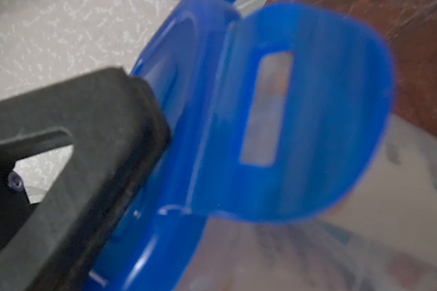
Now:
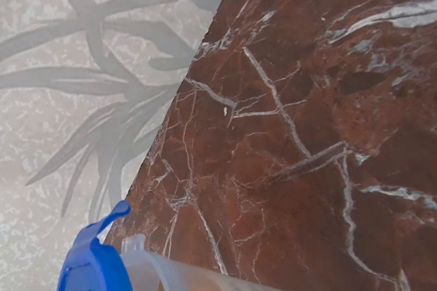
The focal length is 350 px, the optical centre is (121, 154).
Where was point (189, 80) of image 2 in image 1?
out of view
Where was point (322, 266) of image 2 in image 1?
out of view
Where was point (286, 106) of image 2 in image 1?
out of view
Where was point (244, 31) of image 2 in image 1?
out of view
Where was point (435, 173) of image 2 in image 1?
out of view
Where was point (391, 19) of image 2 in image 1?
out of view
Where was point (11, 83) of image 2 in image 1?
out of view
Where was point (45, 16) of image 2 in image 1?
out of view
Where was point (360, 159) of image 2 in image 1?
out of view
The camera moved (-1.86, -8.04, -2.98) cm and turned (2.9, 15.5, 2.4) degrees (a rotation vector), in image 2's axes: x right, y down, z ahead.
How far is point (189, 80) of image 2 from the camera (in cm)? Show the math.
Same point in image 1: out of view, so can't triangulate
Depth by eye ≈ 41.6 cm
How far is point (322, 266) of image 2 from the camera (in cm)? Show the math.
Same point in image 1: out of view, so can't triangulate
Depth by eye ≈ 22.0 cm
